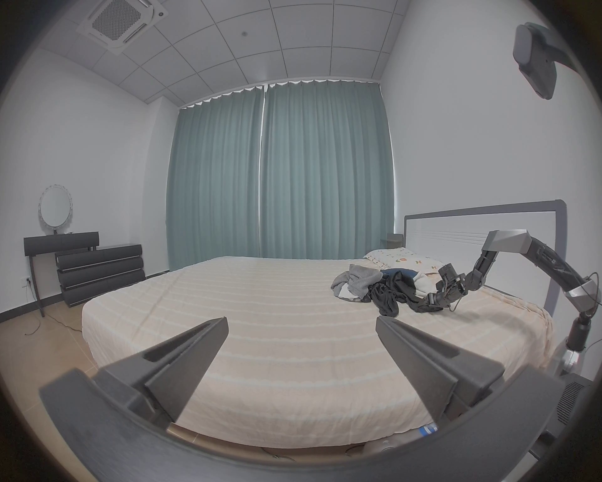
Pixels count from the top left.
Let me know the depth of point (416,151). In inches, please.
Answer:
It's about 48.9 inches away.
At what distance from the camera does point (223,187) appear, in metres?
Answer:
I'd say 2.004 metres.
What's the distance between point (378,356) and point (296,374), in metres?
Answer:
Close to 0.214 metres.
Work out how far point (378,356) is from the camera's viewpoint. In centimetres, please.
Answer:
33.8 centimetres from the camera.
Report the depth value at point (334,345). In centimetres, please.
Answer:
Close to 40.1 centimetres.
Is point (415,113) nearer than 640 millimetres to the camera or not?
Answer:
Nope
